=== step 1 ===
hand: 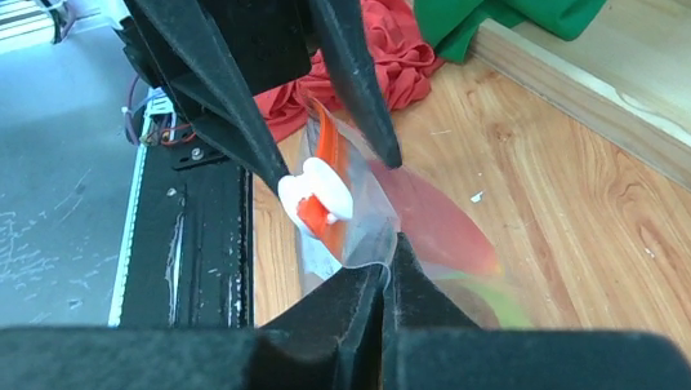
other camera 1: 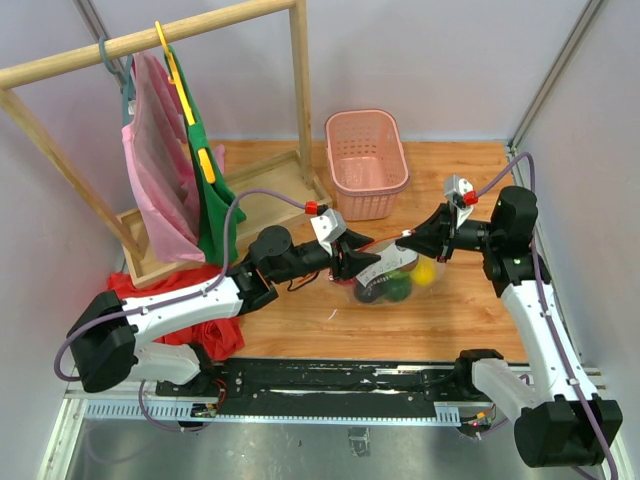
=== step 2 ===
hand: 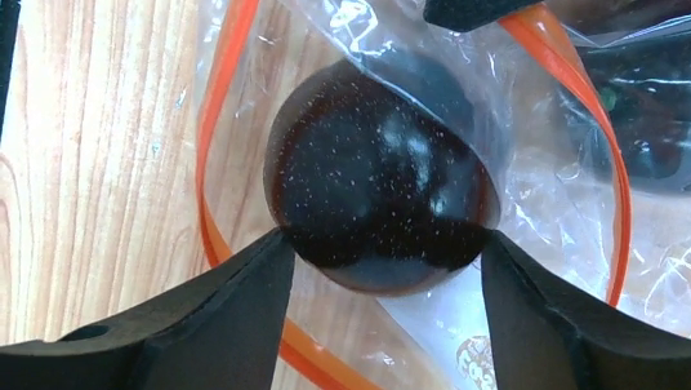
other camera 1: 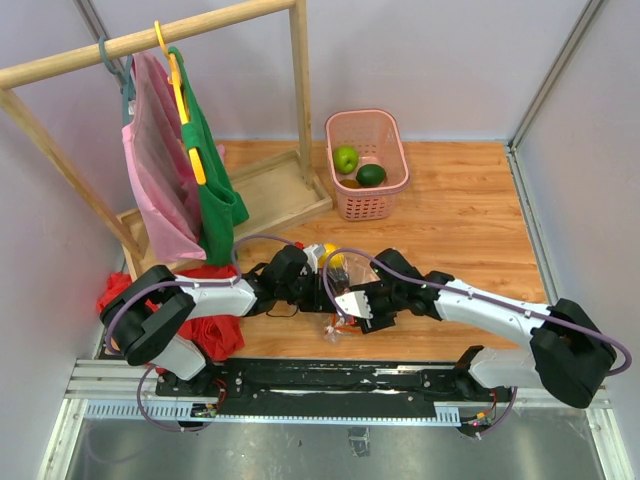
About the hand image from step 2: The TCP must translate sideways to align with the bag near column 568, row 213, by 7 centimetres right.
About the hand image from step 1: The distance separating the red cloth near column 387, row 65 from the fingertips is 42 centimetres.
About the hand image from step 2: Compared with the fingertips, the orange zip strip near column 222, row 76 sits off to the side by 5 centimetres left.
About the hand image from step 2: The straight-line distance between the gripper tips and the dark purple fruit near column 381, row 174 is 3 centimetres.
